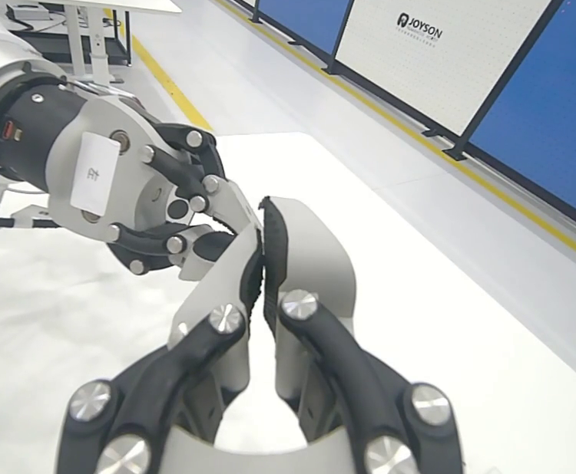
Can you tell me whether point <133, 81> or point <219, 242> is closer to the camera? point <219, 242>
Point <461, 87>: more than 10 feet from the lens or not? nope
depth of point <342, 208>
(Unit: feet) 1.8 feet
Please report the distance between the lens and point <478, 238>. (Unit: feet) 5.8 feet
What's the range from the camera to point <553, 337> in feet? 4.6 feet
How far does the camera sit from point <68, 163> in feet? 0.5 feet
